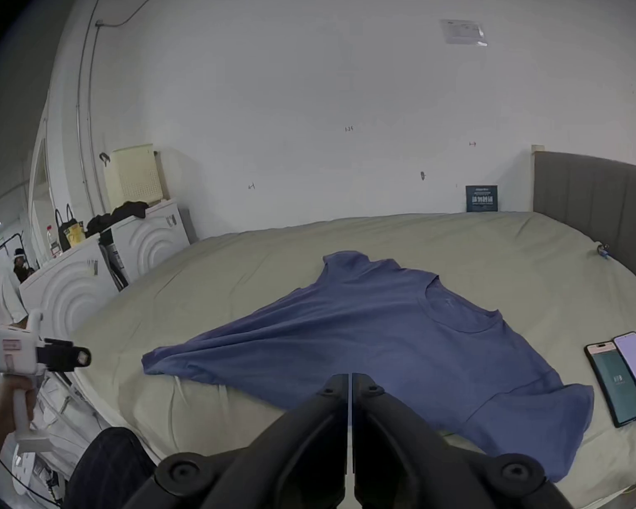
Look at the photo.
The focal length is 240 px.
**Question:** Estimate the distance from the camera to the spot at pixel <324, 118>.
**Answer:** 111.2 cm

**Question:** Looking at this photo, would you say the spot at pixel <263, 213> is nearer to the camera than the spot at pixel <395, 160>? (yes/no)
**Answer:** No

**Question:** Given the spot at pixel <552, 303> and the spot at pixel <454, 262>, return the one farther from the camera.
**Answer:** The spot at pixel <454, 262>

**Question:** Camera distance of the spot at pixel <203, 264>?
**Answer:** 99.8 cm

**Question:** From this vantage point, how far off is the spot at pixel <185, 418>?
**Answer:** 28.5 cm

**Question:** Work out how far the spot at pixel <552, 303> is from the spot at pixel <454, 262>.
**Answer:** 27.6 cm

